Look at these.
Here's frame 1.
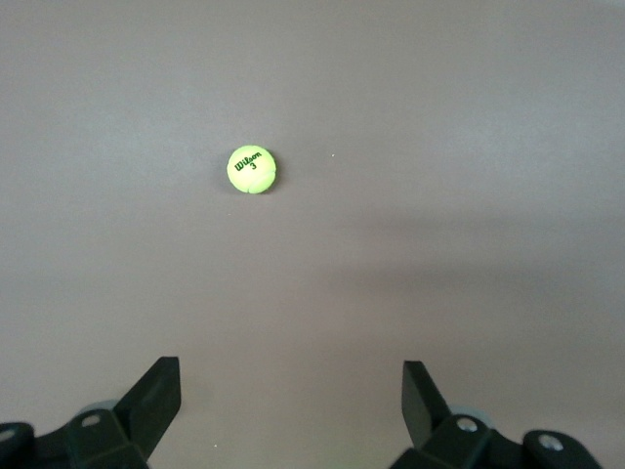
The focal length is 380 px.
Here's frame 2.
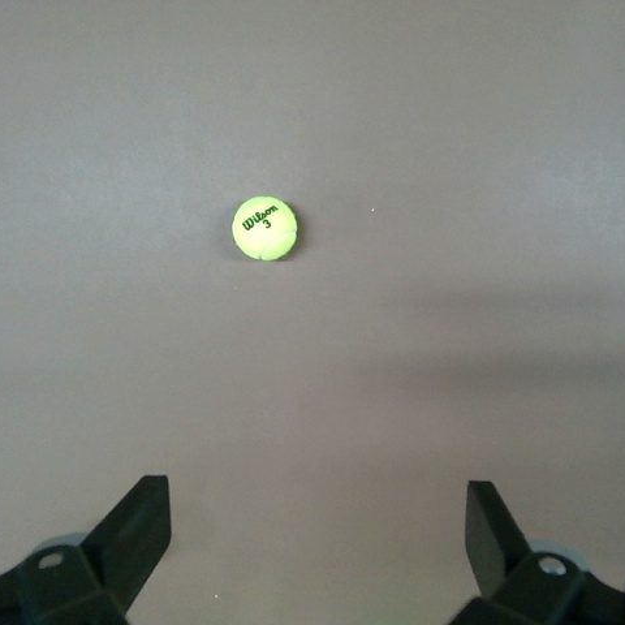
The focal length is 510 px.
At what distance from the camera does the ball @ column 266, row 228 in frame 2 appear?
52.4 cm
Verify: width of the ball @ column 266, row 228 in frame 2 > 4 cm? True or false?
true
